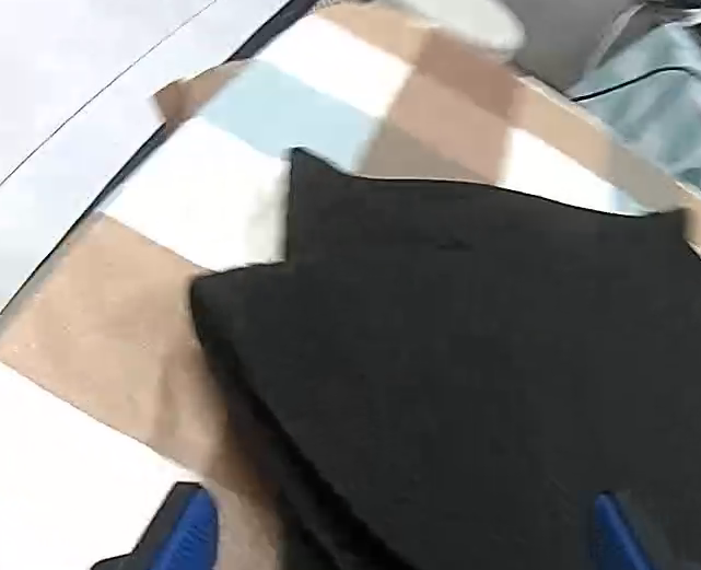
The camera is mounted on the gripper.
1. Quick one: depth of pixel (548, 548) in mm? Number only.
185
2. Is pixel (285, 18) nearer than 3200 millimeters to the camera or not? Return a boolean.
True
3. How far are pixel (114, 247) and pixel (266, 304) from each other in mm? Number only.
55
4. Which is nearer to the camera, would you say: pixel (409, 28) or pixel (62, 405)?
pixel (62, 405)
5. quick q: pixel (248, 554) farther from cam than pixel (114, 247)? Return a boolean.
False
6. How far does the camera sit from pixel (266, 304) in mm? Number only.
214
